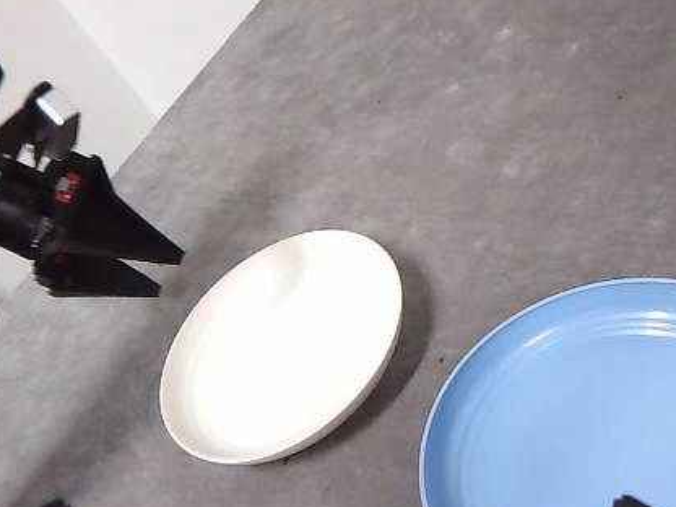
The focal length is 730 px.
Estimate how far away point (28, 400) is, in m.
0.67
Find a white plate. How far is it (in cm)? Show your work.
Pixel: (286, 343)
Edge pixels: (183, 448), (382, 249)
Size in pixels = √((382 − 183)² + (448 − 249)²) = 281 px
True size ≈ 19.3 cm
Depth = focal length × true size / size in pixels = 730 × 19.3 / 281 = 50.1 cm
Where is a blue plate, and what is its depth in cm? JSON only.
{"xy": [673, 395], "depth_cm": 37.7}
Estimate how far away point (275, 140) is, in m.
0.73
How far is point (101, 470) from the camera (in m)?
0.57
